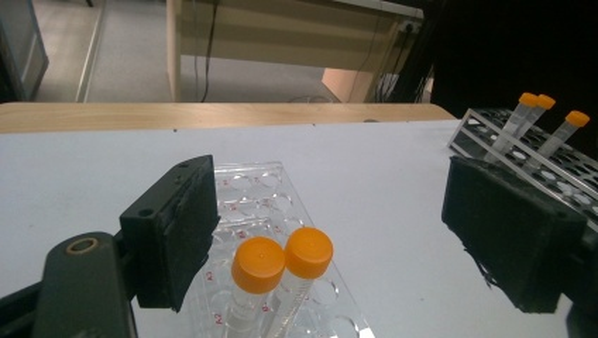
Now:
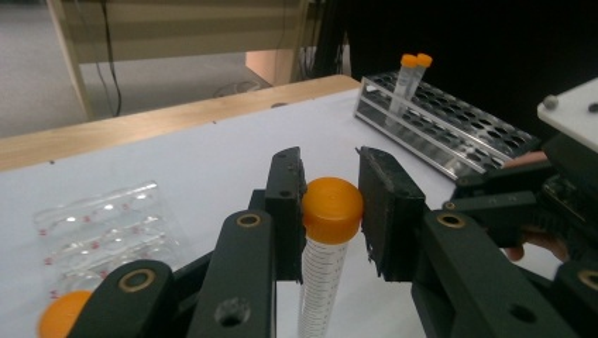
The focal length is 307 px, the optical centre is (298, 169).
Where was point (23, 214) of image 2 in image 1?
[152, 169]
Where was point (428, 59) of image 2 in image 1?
[550, 101]
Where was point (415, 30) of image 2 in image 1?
[512, 73]
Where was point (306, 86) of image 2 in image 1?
[398, 109]
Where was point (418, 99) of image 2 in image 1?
[529, 140]
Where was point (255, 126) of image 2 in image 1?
[351, 135]
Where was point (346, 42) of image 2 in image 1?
[430, 76]
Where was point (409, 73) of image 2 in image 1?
[525, 113]
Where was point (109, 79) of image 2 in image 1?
[202, 72]
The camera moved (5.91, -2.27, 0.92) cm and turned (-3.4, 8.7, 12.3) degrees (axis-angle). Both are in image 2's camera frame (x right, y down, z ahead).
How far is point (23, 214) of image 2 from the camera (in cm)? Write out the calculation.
In image 1: (152, 169)
Lens distortion: small
Corrected for the turn = (152, 169) rotated by (3.4, -8.7, -12.3) degrees = (92, 189)
Shift in x = 92 − 23 = 69 px
Pixels from centre = 92 − 298 = -206 px
Depth = (focal length × move right − pixels from centre × move ahead) / shift = (307 × 5.91 − (-206) × 0.92) / 69 = (1814.37 − (-189.52)) / 69 = 2003.89 / 69 = 29.0 cm
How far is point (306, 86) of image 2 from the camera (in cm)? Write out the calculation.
In image 1: (398, 109)
Lens distortion: small
Corrected for the turn = (398, 109) rotated by (3.4, -8.7, -12.3) degrees = (333, 78)
Shift in x = 333 − 306 = 27 px
Pixels from centre = 333 − 298 = 35 px
Depth = (focal length × move right − pixels from centre × move ahead) / shift = (307 × 5.91 − 35 × 0.92) / 27 = (1814.37 − 32.2) / 27 = 1782.17 / 27 = 66.0 cm
